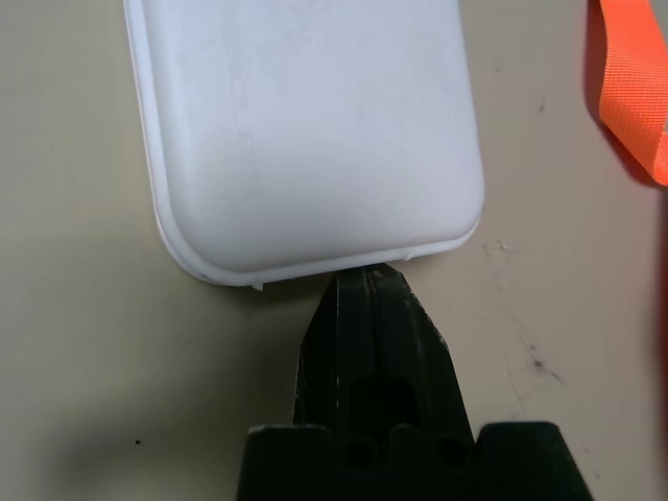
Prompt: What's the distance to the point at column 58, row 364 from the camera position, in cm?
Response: 9.6 cm.

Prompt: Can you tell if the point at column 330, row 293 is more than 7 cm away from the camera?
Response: Yes.

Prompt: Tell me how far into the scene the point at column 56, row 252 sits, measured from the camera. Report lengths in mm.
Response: 98 mm.

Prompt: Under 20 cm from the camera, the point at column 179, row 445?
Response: Yes.

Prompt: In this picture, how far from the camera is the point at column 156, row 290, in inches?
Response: 4.1 in.

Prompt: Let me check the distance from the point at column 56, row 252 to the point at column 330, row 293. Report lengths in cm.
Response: 6.6 cm.

